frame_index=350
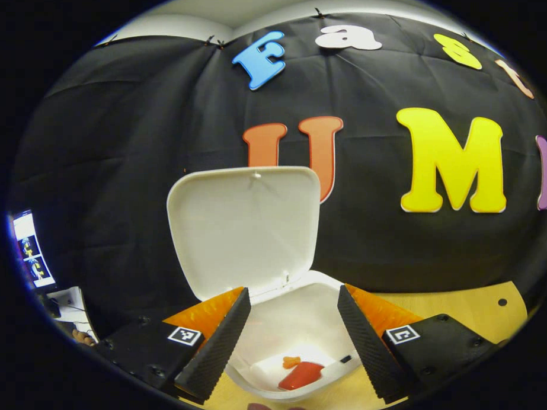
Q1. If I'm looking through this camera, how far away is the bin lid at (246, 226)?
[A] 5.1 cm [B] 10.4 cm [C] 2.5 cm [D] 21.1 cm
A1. D

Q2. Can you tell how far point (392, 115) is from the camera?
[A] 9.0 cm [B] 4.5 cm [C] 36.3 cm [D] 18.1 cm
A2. C

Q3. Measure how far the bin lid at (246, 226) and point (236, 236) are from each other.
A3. 1.7 cm

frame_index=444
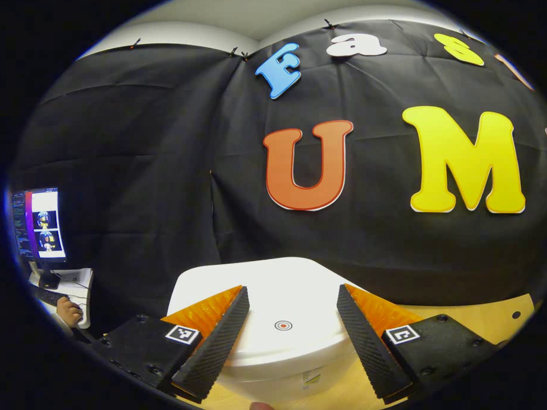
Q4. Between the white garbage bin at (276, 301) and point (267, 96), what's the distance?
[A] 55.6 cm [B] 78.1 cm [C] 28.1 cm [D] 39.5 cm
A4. B

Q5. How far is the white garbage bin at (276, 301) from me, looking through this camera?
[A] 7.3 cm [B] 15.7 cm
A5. B

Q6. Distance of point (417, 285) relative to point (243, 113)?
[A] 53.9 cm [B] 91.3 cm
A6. B

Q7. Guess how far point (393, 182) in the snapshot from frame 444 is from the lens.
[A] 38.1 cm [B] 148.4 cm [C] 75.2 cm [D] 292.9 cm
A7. A

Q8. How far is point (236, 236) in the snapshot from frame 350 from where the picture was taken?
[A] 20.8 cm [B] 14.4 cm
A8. A

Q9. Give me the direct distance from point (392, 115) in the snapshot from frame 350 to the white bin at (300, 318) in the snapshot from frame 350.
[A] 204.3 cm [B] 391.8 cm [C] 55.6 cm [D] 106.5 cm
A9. C

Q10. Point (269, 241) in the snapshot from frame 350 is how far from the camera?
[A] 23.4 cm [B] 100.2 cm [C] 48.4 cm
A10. A

